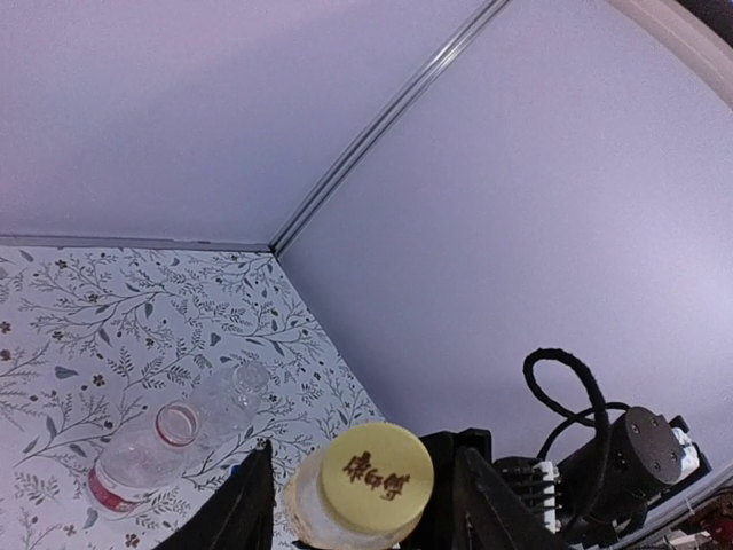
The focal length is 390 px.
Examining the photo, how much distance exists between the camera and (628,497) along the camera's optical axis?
6.16 inches

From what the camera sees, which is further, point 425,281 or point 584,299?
point 425,281

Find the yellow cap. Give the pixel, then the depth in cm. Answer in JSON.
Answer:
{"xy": [376, 470], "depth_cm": 9.1}

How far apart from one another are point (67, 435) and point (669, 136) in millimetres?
1007

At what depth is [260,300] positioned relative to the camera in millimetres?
749

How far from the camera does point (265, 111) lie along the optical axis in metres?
0.604

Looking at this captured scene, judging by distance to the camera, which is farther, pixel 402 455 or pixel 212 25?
pixel 212 25

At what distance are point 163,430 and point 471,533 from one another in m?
0.225

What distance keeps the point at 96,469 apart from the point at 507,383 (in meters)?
0.675

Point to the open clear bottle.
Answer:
(235, 392)

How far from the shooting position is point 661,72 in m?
0.525

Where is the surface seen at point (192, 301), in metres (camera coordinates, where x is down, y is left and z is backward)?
(0.054, 0.286, -0.616)

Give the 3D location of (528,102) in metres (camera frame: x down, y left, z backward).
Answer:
(-0.325, -0.322, -0.666)

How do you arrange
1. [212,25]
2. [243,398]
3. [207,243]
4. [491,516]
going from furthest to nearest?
[207,243] → [212,25] → [243,398] → [491,516]

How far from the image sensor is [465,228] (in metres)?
0.738

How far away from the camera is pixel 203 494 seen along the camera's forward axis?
1.299ft

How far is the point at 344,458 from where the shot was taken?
93 mm

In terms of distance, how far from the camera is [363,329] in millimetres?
852

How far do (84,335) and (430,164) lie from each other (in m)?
0.686
